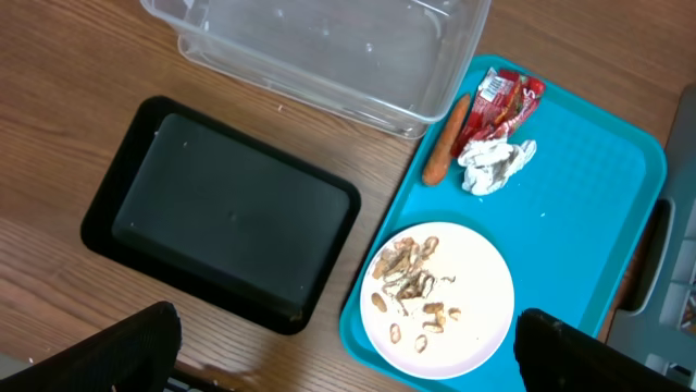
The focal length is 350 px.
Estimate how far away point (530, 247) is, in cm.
44.8
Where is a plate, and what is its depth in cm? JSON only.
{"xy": [468, 259], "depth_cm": 43.2}
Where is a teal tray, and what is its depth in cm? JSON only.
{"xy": [561, 221], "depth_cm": 45.2}
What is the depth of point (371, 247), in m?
0.437
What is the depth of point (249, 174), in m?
0.426
